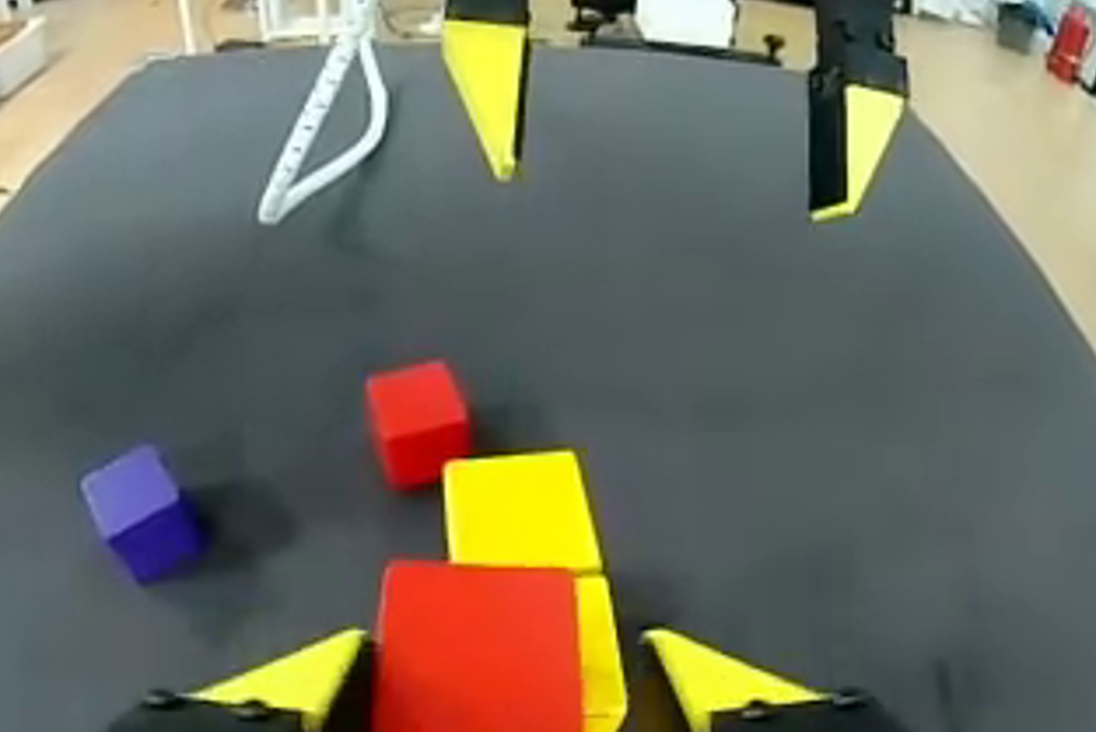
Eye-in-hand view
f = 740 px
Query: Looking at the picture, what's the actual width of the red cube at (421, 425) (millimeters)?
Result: 32 mm
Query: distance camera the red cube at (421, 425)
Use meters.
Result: 0.248 m
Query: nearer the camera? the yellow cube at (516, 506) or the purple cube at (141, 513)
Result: the yellow cube
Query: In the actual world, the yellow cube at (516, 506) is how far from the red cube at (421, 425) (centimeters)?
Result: 9.9 cm
